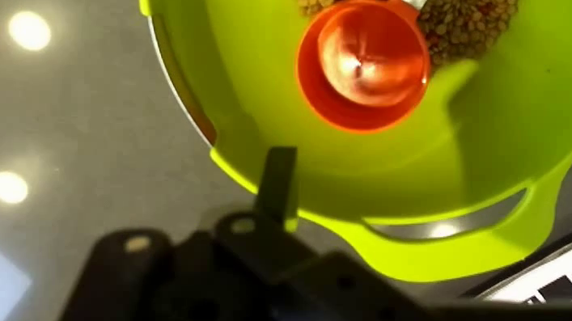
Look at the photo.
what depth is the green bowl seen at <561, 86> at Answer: 9.6 in
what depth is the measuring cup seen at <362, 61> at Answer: 10.5 in
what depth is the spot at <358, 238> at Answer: 10.5 in
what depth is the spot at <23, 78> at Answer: 14.0 in
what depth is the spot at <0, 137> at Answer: 15.0 in
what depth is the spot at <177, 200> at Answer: 15.1 in
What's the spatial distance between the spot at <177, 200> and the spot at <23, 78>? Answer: 4.5 in
